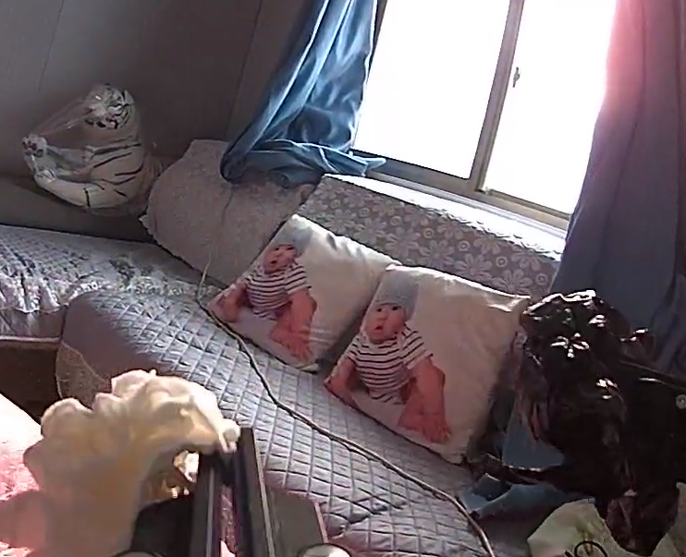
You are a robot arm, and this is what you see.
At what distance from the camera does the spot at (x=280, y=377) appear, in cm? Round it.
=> 126 cm.
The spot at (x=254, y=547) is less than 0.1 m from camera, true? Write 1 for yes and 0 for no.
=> 1
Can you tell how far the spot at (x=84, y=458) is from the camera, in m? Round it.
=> 0.11 m.
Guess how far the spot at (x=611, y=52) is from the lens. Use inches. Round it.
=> 49 in.
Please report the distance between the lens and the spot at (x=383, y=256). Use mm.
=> 1526 mm.
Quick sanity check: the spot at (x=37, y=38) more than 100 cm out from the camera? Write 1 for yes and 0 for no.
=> 1
